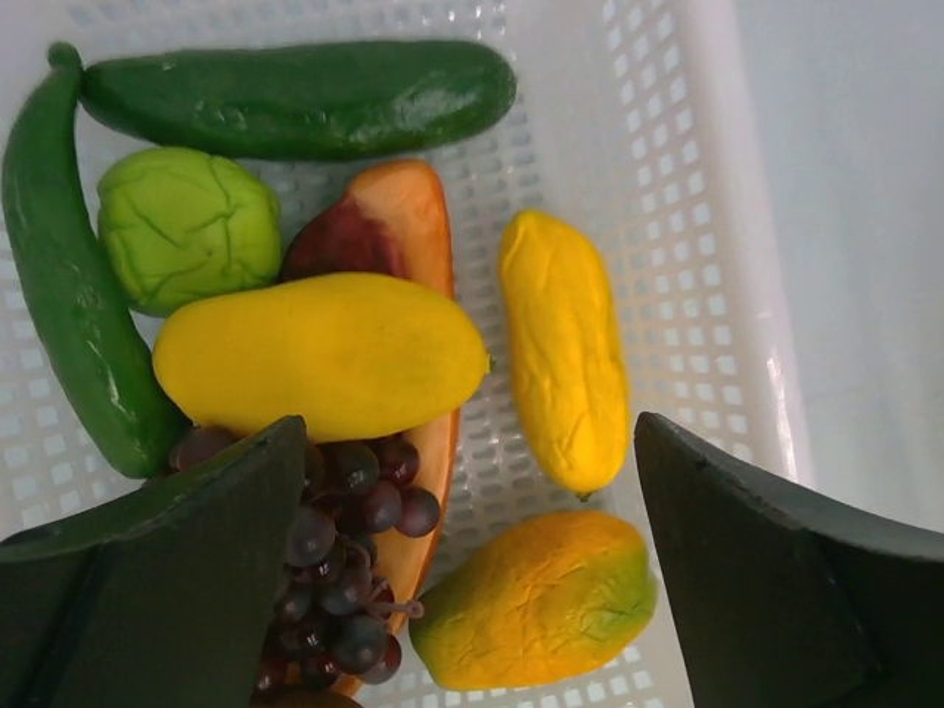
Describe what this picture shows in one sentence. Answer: A white perforated plastic basket holds assorted fruits and vegetables, including long green and yellow ones, a round green one and a bunch of dark grapes, with two dark gripper fingers reaching in.
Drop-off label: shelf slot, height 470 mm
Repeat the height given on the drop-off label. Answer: The label gives a height of 470 mm.
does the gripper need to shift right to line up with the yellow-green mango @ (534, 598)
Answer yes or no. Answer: Yes
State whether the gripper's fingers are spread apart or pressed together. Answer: Spread apart
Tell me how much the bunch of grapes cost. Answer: Can't tell from the photo
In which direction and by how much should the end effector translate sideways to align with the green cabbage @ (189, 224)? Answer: 10.1 cm left
